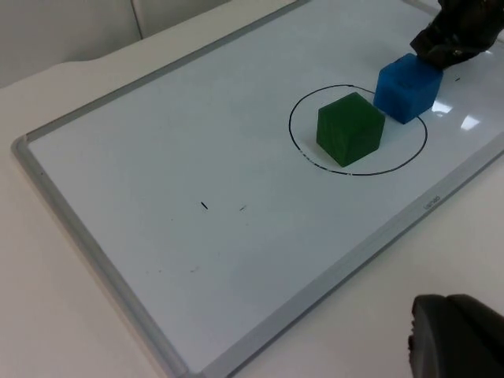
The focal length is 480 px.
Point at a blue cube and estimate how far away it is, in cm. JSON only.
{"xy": [408, 82], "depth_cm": 53.1}
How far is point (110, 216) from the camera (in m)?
0.502
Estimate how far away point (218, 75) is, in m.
0.650
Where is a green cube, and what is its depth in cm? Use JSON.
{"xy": [350, 124], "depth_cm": 49.3}
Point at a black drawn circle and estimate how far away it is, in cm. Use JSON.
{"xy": [327, 169], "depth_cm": 52.4}
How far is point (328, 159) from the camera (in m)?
0.533
